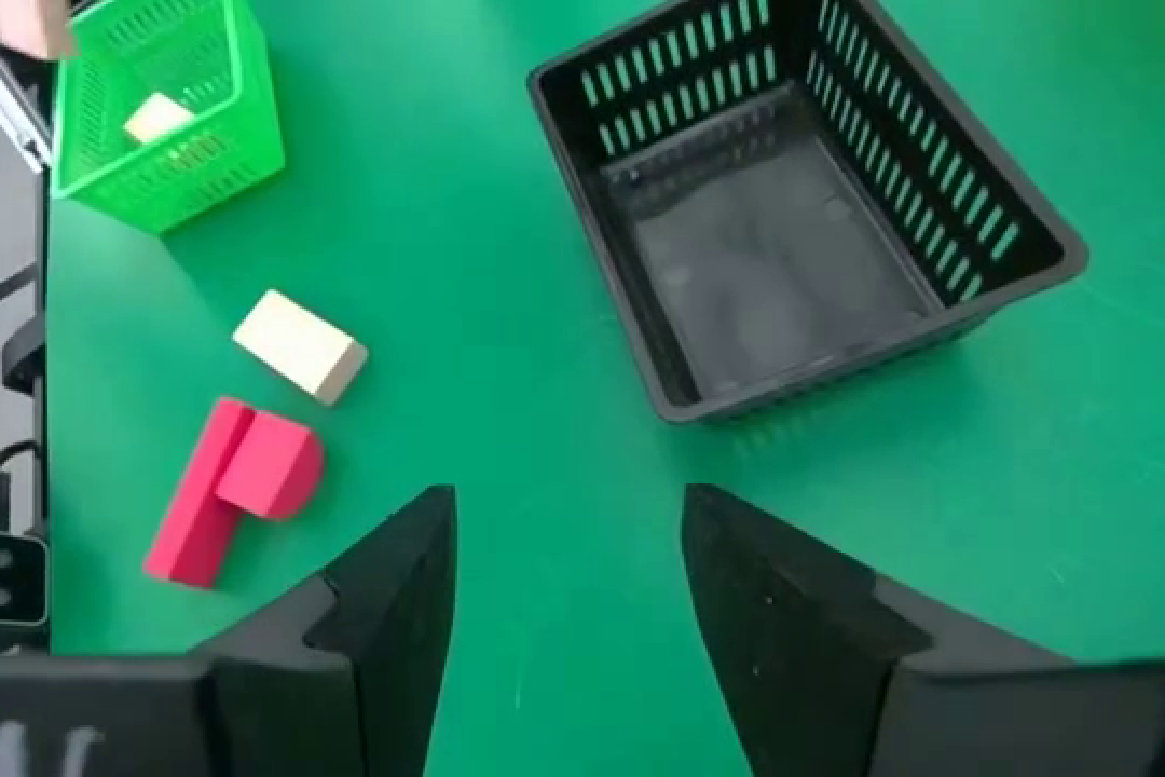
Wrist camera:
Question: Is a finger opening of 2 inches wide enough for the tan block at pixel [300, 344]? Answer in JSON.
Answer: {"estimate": true}

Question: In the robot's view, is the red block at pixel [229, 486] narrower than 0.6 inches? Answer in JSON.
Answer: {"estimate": false}

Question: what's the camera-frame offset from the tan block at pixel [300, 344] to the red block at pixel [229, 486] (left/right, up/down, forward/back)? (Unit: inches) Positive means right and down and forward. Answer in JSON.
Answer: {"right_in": -0.9, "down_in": 2.3, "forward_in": -1.0}

